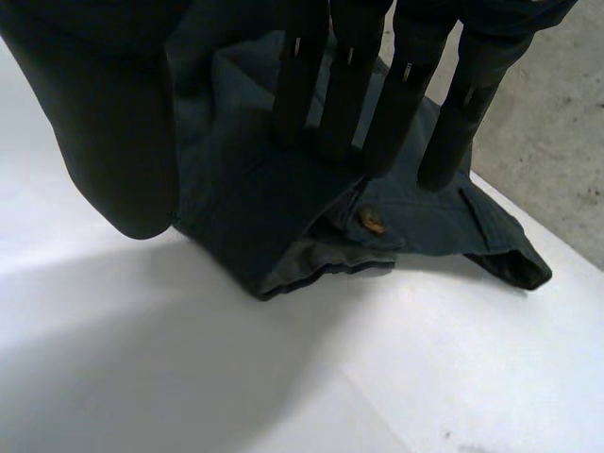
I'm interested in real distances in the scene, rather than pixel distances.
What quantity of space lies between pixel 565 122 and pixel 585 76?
0.060 meters

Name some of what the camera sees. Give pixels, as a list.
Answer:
- small brown button [373, 222]
- garment [246, 217]

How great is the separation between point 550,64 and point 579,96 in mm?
60

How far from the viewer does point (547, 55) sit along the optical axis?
519 millimetres

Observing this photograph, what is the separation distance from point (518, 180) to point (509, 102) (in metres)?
0.120

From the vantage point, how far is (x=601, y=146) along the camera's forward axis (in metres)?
0.499

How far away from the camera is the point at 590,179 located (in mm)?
511

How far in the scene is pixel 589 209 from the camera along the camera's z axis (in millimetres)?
515

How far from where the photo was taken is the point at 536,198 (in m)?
0.556

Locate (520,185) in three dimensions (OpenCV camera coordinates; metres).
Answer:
(0.341, -0.058, 0.568)

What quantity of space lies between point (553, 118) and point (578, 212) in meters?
0.140

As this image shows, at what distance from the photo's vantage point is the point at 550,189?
21.35 inches

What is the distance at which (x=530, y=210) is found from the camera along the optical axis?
56.3 centimetres

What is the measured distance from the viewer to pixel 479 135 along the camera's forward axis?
59.8 cm

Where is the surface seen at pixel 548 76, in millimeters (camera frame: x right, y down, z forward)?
(356, -209, 524)
